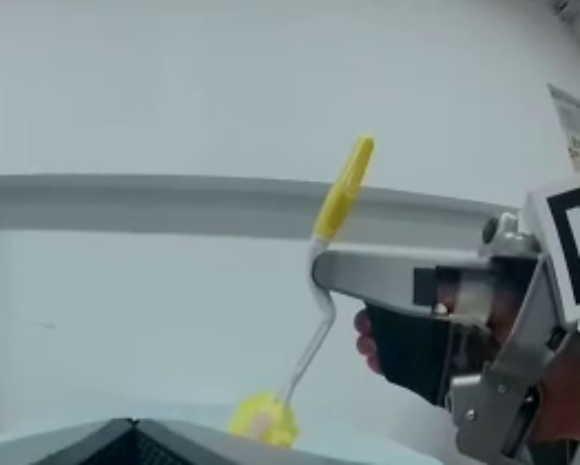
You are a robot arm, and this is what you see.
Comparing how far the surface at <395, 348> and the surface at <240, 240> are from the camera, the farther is the surface at <240, 240>.
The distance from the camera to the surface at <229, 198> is 1.23 m.
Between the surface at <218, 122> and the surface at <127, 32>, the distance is 0.53 m.
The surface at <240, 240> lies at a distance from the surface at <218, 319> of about 0.29 m.
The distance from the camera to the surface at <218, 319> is 1.12 m.
